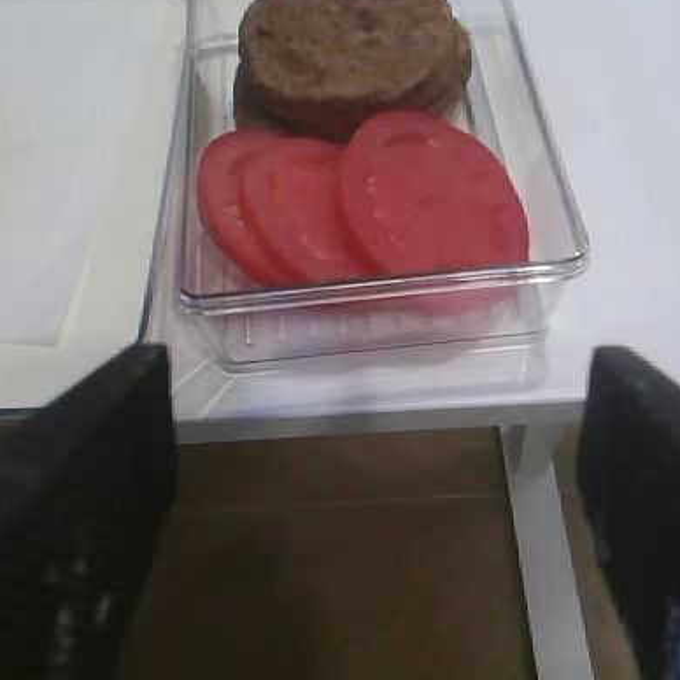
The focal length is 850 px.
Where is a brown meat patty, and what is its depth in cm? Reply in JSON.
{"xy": [347, 41], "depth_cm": 34.1}
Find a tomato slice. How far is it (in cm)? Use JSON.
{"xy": [290, 188], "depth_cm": 30.4}
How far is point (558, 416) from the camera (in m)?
0.30
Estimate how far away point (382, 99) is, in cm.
32.2
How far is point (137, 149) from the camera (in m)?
0.37
